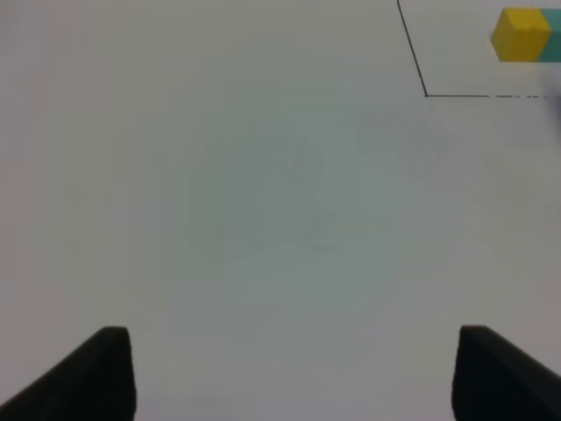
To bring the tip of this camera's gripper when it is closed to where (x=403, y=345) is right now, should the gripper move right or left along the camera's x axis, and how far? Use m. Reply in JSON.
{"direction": "right", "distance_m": 0.075}

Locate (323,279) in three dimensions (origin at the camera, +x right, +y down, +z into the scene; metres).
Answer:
(0.028, 0.047, 0.381)

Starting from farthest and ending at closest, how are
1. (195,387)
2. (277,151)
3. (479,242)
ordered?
(277,151)
(479,242)
(195,387)

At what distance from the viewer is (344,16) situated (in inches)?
23.50

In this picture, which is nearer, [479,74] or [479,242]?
[479,242]

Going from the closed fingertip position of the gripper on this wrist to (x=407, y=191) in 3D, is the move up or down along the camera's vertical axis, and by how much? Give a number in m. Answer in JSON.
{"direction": "up", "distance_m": 0.049}

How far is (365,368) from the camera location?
340 millimetres

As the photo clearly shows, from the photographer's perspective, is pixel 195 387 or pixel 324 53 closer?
pixel 195 387

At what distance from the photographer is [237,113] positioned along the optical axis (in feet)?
1.60

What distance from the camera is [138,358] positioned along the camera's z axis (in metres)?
0.33

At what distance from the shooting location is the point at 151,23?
1.852 ft

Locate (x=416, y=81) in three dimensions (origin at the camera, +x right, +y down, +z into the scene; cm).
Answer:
(13.2, -13.3, 53.5)

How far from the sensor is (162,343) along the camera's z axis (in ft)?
1.12

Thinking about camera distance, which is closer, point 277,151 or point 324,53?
point 277,151

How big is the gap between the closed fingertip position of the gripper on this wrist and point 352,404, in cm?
22.2

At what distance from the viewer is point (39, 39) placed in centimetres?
53.6

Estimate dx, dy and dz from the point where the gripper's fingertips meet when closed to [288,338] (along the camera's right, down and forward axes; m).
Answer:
(-0.001, 0.052, 0.226)

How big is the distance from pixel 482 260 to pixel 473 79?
227 mm

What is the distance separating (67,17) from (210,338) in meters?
0.40

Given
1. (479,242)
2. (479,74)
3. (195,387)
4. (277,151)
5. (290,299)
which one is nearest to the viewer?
(195,387)

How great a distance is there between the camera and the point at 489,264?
0.40 metres

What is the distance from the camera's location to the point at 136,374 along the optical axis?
0.33m

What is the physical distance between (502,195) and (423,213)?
0.244 ft

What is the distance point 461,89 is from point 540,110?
0.08 metres

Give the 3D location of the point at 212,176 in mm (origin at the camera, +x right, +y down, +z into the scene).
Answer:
(-60, -31, 437)

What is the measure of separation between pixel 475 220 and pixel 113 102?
1.088ft

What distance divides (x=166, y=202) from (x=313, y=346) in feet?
0.53
